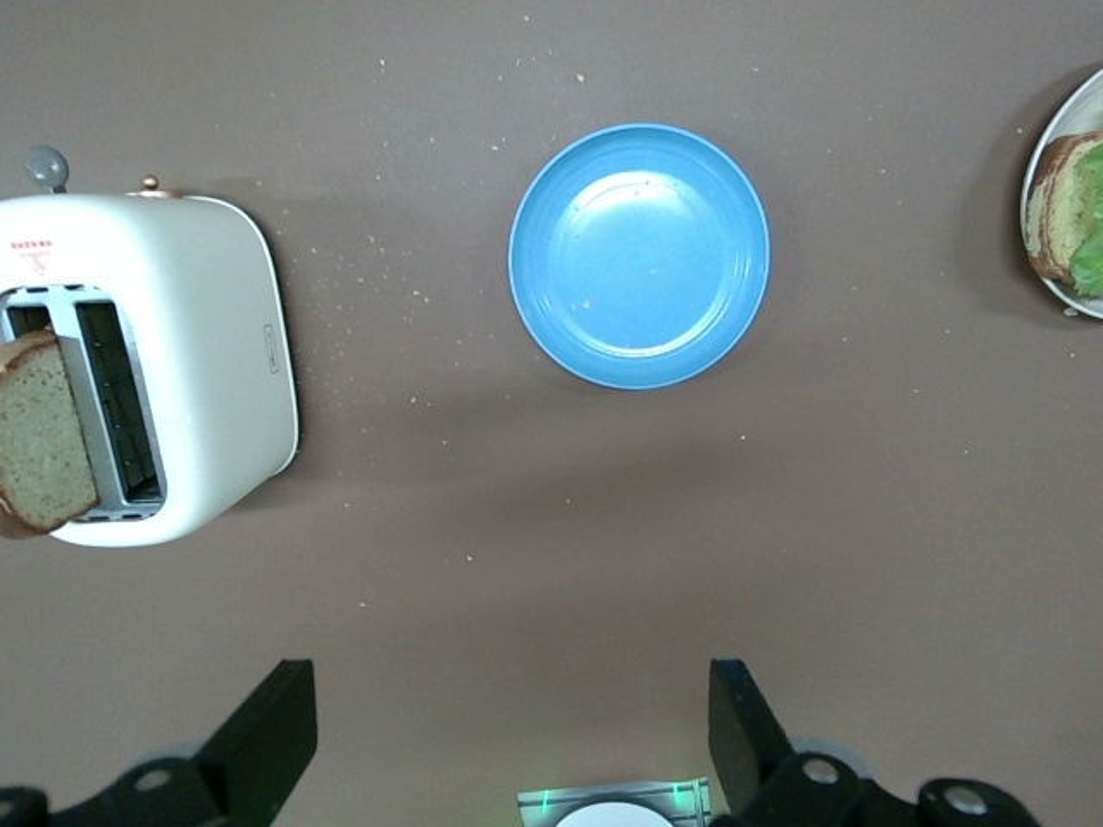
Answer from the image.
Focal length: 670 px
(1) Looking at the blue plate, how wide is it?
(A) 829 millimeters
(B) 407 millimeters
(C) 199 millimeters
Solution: C
